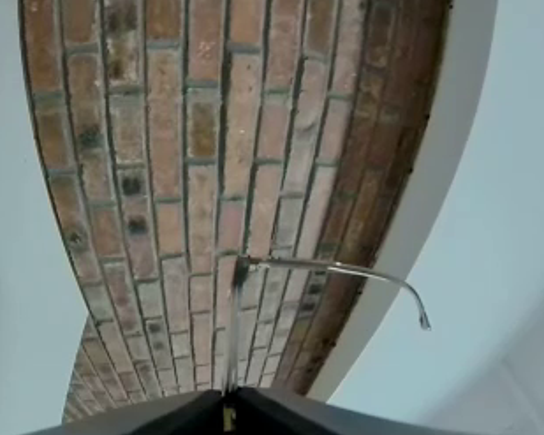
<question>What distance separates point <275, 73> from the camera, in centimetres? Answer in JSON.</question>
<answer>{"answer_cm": 42.5}</answer>
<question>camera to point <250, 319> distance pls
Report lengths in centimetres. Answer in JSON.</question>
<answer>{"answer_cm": 68.9}</answer>
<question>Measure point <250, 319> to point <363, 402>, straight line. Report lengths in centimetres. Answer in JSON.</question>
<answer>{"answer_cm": 65.0}</answer>
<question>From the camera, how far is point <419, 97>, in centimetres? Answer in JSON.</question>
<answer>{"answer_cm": 52.9}</answer>
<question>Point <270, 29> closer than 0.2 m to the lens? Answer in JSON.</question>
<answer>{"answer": false}</answer>
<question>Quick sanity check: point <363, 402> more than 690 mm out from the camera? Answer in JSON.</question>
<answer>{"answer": true}</answer>
